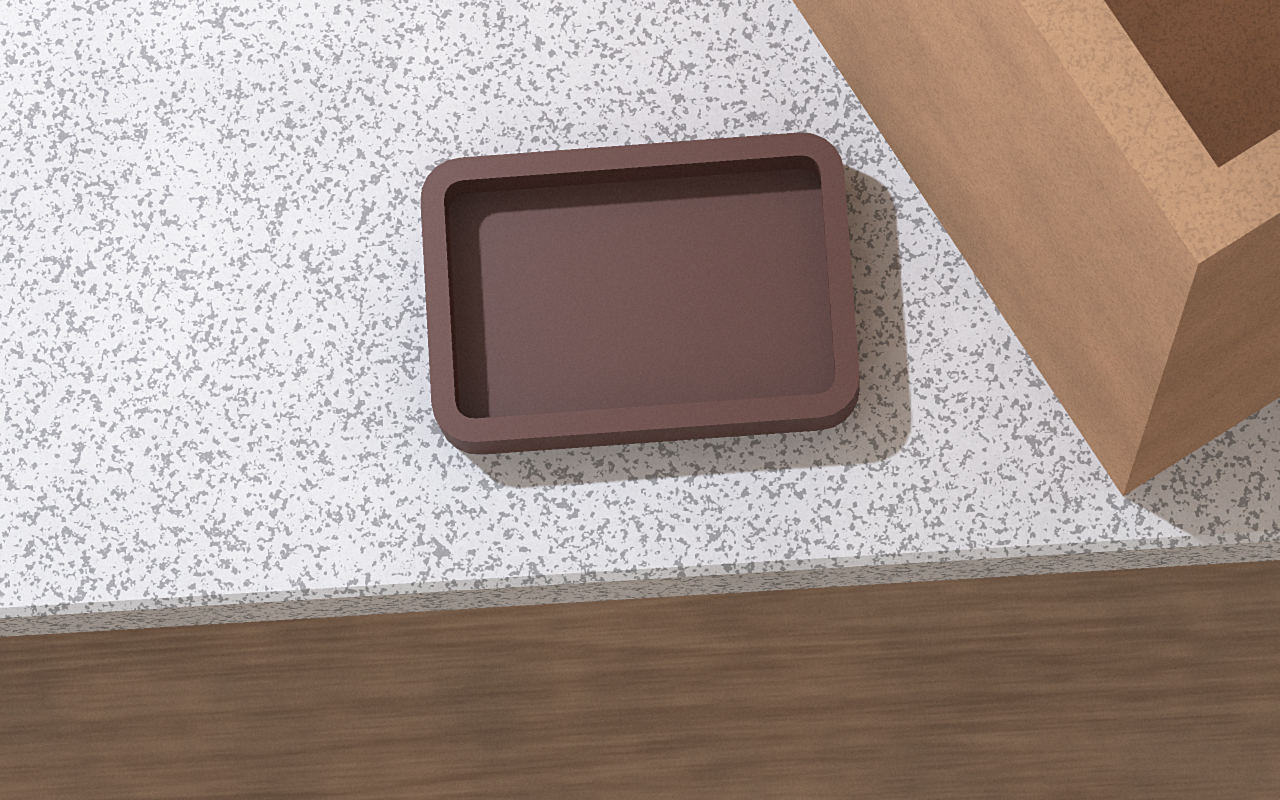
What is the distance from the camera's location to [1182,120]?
742mm

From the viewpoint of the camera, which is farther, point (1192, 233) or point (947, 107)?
point (947, 107)

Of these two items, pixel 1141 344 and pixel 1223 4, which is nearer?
pixel 1141 344

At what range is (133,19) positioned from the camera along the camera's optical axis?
98.5cm

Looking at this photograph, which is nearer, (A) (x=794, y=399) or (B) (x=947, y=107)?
(B) (x=947, y=107)

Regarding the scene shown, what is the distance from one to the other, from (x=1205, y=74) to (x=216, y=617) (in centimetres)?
25.1

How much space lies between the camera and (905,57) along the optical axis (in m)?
0.885

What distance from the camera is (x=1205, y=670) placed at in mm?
1705

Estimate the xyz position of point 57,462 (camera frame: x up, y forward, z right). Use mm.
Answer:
(-14, 965, -129)

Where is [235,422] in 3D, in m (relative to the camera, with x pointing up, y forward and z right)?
(-0.005, 0.965, -0.090)

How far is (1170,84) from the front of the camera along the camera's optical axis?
0.967 m

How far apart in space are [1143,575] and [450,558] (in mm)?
795

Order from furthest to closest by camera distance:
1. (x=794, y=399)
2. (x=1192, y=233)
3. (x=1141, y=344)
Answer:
(x=794, y=399), (x=1141, y=344), (x=1192, y=233)

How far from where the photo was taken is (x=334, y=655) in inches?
67.86

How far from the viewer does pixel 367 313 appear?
3.178 feet

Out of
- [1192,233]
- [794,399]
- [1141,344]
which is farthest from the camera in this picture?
[794,399]

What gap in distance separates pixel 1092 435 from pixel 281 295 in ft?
0.598

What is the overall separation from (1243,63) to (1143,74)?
0.229 meters

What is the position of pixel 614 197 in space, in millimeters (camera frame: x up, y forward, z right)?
(45, 968, -6)

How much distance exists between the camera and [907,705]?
5.605ft

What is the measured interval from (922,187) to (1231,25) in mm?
79

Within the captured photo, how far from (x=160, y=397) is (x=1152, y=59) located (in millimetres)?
233

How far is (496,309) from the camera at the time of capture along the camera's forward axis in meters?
0.964
